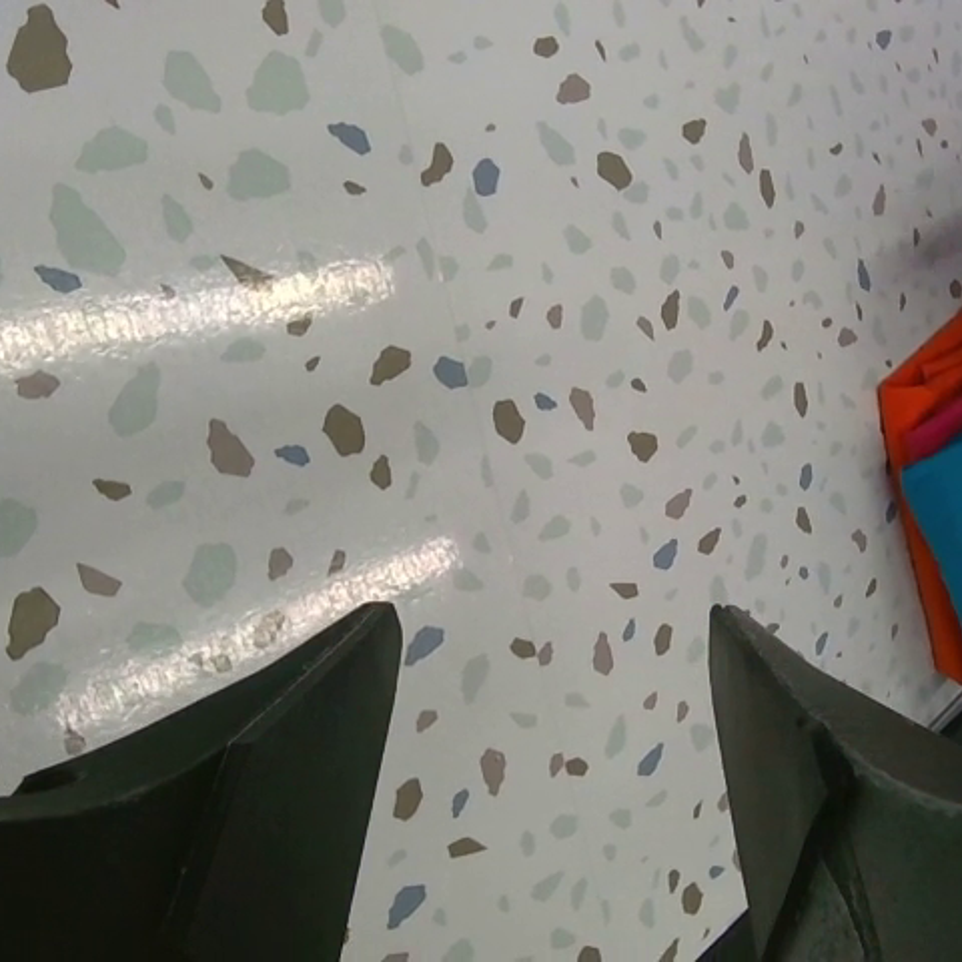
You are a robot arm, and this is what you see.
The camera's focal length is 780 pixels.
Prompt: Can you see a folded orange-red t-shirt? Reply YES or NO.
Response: YES

